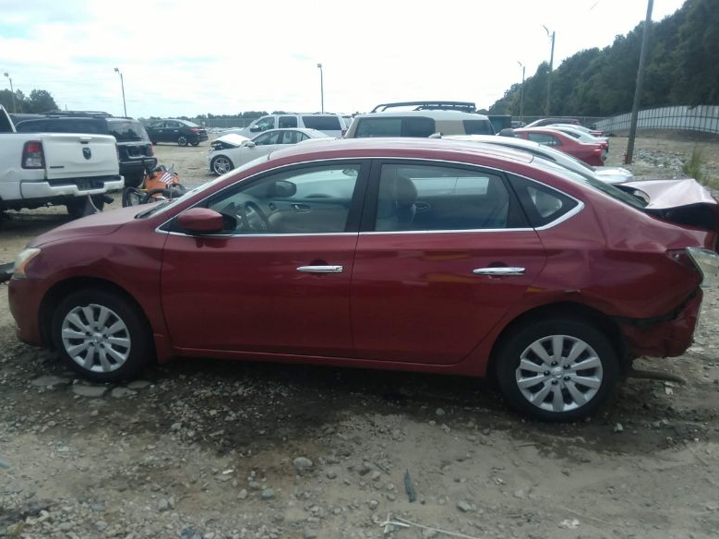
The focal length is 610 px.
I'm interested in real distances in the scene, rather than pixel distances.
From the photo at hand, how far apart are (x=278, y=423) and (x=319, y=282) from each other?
911mm

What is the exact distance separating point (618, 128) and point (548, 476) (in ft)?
217

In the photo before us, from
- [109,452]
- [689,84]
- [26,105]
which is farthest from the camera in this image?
[26,105]

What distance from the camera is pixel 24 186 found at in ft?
28.6

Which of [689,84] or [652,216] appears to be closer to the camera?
[652,216]

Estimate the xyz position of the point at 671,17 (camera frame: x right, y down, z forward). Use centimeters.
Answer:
(3161, -2548, 6245)

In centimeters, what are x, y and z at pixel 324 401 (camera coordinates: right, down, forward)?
(-23, 88, 406)

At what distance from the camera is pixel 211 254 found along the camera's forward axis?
3.94 meters

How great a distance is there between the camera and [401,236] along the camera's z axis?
3748 millimetres

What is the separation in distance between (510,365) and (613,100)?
74.1 meters

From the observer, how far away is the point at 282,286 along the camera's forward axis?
3836 millimetres

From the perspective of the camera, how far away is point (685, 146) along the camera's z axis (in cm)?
3629

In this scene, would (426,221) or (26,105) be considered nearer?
(426,221)

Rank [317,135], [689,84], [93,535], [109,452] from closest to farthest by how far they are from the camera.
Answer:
[93,535] < [109,452] < [317,135] < [689,84]

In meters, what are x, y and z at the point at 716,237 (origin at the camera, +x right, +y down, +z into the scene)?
(2.14, -0.19, 3.68)

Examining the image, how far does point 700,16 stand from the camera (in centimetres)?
4396

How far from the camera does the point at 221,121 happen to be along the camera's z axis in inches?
2543

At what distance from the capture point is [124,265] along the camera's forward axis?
4.04m

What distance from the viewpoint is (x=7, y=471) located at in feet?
10.8

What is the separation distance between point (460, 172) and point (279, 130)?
1459cm

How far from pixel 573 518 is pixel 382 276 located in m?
1.65

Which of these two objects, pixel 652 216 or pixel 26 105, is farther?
pixel 26 105

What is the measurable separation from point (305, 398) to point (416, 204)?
4.87 feet
